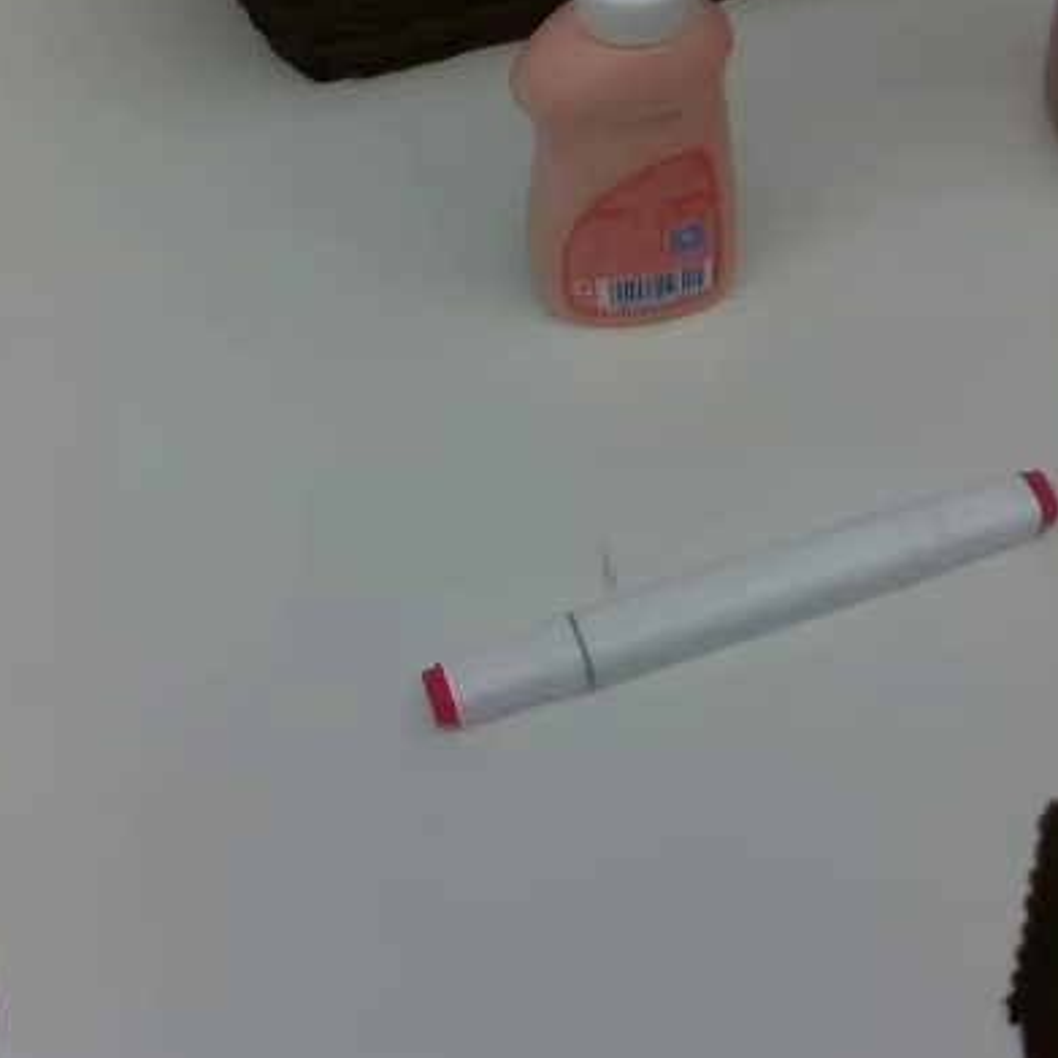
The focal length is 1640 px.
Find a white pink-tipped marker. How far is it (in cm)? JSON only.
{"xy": [742, 593], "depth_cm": 38.5}
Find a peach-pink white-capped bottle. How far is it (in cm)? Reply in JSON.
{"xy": [631, 152], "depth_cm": 39.6}
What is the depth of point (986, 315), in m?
0.440
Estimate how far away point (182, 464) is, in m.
0.433
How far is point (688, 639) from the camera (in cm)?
38.3
